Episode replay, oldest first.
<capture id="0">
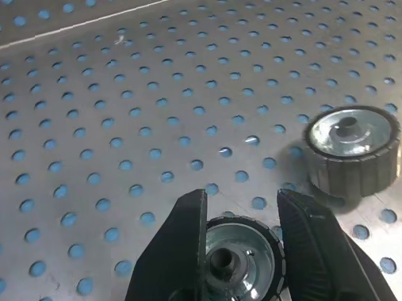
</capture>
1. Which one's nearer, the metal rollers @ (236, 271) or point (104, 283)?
the metal rollers @ (236, 271)
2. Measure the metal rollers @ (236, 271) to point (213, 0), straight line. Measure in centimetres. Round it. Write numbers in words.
twenty-one centimetres
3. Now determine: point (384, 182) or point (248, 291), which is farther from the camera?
point (384, 182)
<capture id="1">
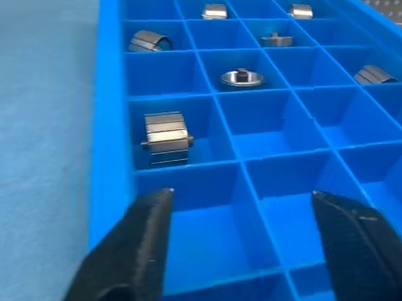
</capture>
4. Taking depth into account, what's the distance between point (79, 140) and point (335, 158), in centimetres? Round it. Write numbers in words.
fifteen centimetres
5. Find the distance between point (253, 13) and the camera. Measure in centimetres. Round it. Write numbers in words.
thirty-two centimetres
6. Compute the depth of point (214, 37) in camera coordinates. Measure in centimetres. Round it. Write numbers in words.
twenty-seven centimetres
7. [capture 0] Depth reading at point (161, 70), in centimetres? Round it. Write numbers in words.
twenty centimetres
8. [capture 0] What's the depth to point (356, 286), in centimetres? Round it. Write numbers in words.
six centimetres
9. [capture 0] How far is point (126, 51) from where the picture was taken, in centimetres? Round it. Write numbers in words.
twenty-one centimetres
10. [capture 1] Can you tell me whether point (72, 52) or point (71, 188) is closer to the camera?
point (71, 188)
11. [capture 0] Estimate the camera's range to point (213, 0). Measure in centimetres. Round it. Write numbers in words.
twenty-four centimetres
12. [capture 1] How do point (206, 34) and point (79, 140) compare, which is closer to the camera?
point (79, 140)
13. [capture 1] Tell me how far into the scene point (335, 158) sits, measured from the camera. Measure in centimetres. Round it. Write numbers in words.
sixteen centimetres
